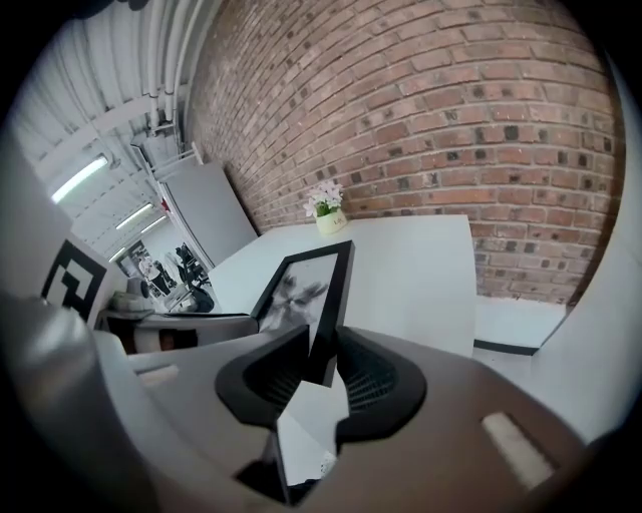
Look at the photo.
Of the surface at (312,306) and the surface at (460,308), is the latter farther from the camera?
yes
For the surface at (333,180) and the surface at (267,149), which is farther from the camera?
the surface at (267,149)
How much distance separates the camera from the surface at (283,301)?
15 cm
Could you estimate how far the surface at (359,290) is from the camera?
29 cm
